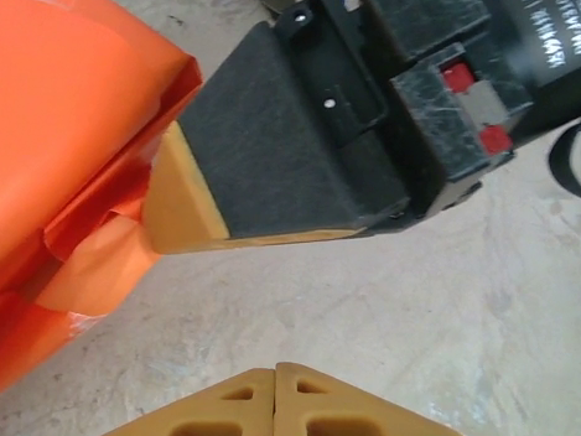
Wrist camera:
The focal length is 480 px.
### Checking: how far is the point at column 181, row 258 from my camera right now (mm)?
216mm

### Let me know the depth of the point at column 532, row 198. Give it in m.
0.363m

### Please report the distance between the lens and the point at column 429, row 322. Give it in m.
0.267m

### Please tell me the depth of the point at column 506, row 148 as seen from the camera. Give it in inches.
3.7in

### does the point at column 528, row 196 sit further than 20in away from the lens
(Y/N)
N

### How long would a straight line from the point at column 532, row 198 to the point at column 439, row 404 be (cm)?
18.9cm

